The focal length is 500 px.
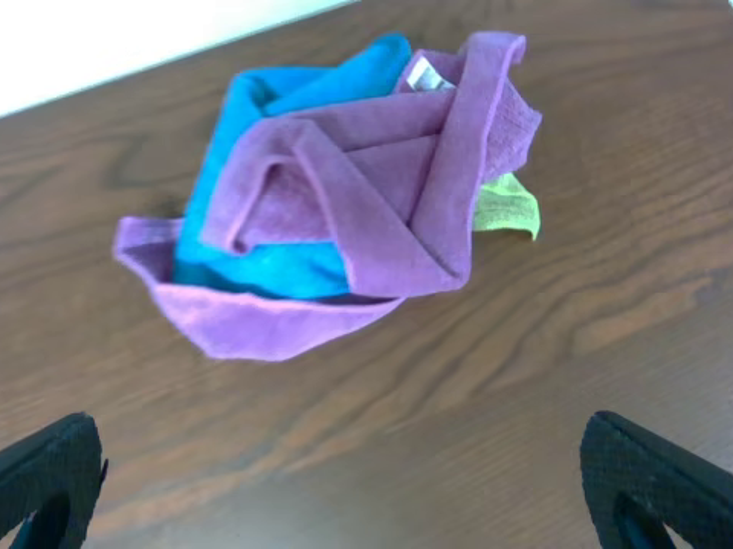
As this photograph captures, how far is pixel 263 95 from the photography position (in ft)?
1.091

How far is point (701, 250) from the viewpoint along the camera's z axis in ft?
1.268

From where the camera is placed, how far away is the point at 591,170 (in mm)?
401

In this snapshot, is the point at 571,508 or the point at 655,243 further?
the point at 655,243

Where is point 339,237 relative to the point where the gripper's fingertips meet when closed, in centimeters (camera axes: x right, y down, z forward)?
(-0.9, -5.6, 18.6)

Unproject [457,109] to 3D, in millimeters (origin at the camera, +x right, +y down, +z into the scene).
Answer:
(54, -100, 302)

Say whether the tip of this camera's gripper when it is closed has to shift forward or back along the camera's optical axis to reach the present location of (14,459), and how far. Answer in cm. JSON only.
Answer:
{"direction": "back", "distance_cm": 2.1}

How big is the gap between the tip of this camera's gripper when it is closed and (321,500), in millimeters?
261

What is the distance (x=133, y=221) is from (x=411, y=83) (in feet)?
0.683

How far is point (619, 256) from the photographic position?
38.2cm

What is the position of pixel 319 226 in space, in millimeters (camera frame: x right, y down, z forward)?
(-29, -29, 303)

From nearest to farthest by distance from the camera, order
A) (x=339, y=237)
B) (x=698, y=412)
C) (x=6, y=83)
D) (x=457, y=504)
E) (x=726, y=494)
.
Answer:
(x=726, y=494) → (x=339, y=237) → (x=457, y=504) → (x=698, y=412) → (x=6, y=83)

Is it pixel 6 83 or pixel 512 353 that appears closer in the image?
pixel 512 353

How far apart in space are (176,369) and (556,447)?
0.268m

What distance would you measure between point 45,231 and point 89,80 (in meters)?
0.139

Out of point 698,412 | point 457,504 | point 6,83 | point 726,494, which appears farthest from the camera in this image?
point 6,83

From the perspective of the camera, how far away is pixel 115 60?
40.3cm

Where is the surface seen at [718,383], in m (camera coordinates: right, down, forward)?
(0.244, 0.076, 0.360)

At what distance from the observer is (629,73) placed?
428 mm

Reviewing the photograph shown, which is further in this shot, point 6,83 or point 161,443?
point 6,83

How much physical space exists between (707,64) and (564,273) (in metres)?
0.233

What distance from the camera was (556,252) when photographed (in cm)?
38.2

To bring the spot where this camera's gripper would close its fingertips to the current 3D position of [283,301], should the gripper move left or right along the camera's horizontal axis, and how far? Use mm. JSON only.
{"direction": "left", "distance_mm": 47}

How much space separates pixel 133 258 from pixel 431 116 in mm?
212

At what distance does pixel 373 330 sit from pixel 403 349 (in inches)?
1.02

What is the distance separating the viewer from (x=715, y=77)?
430mm

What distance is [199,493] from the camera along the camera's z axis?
0.324m
